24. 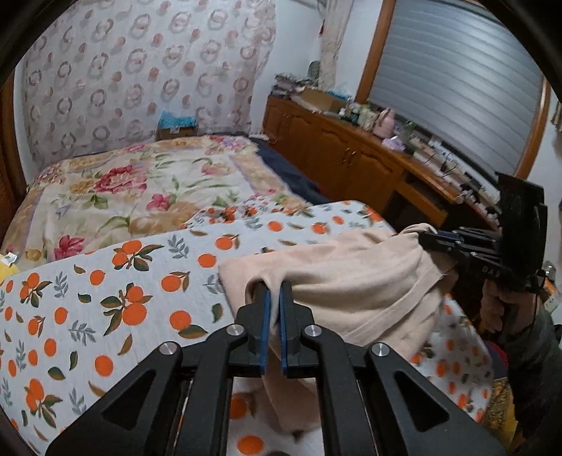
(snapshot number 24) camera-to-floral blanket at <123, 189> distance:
683 millimetres
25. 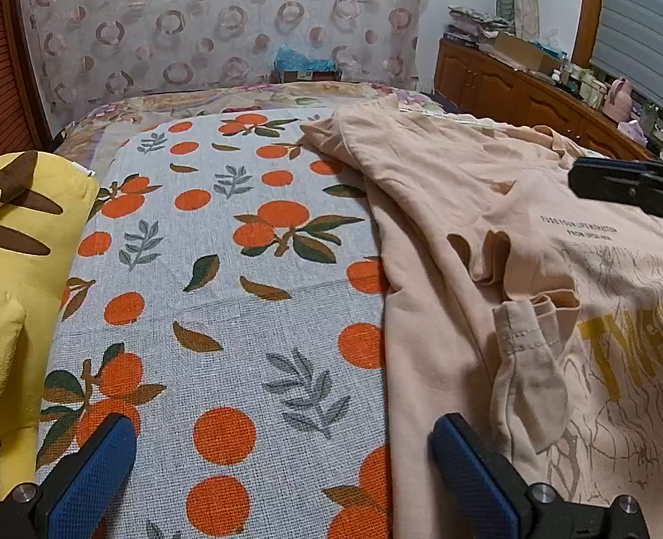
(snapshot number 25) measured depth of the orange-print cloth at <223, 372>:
121 millimetres
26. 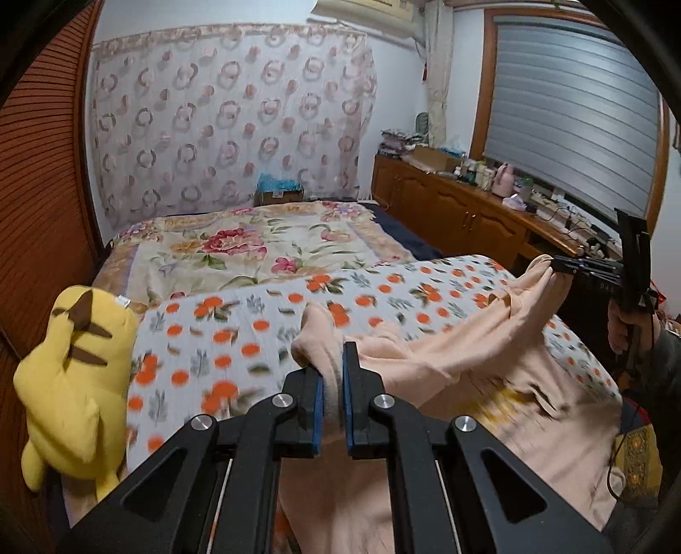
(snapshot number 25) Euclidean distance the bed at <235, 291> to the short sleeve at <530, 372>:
120 millimetres
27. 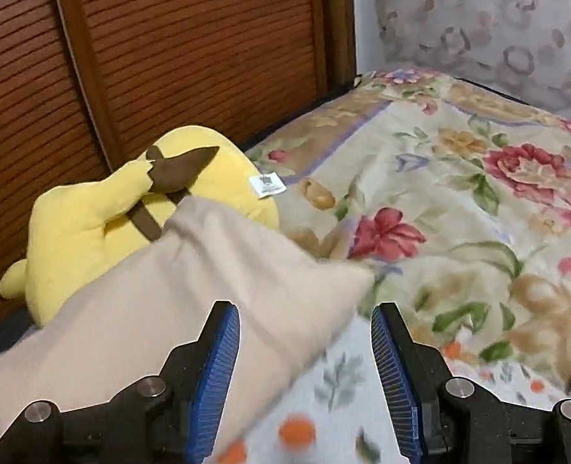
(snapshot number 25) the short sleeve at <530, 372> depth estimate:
101 millimetres
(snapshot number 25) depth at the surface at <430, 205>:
192 millimetres
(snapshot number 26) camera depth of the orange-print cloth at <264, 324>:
313 millimetres
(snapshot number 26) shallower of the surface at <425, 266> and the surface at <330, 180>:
the surface at <425, 266>
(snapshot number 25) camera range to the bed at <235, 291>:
148 millimetres
